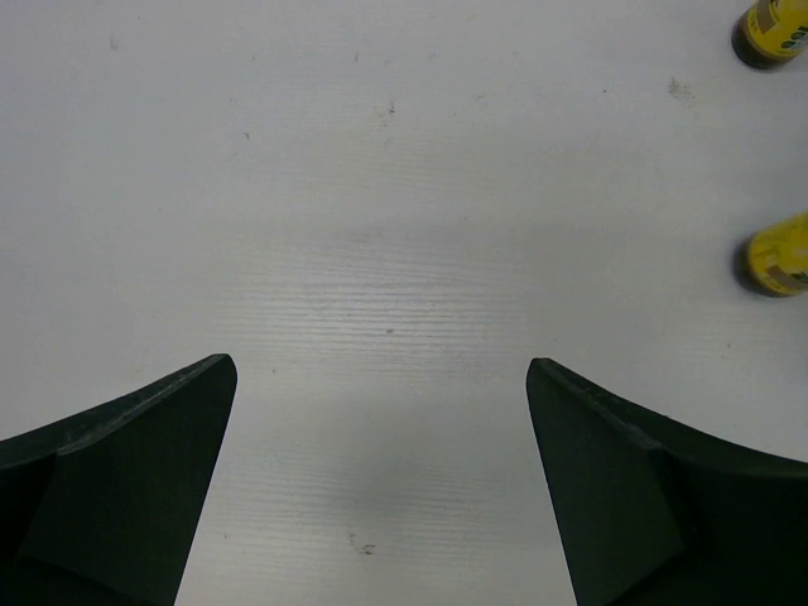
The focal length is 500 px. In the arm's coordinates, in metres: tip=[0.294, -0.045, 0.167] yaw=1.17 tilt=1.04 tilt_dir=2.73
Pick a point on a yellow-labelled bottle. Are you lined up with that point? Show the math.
Yellow-labelled bottle: pixel (770, 34)
Spot straight below the gripper: (382, 379)
Error right in the picture ≈ 0.237 m
Error up in the picture ≈ 0.211 m
Picture right, in the arm's axes = (cos(yaw), sin(yaw)) = (cos(1.17), sin(1.17)) = (0.390, 0.921)
Picture up, in the arm's axes = (-sin(yaw), cos(yaw)) = (-0.921, 0.390)
Move = error right × picture right + error up × picture up = 0.237 × (0.390, 0.921) + 0.211 × (-0.921, 0.390) = (-0.102, 0.301) m
New position = tip + move = (0.294, -0.045) + (-0.102, 0.301) = (0.192, 0.256) m
Distance to move = √((-0.102)² + 0.301²) = 0.318 m
Lined up (within 0.02 m)? 0.318 ≥ 0.02, so no
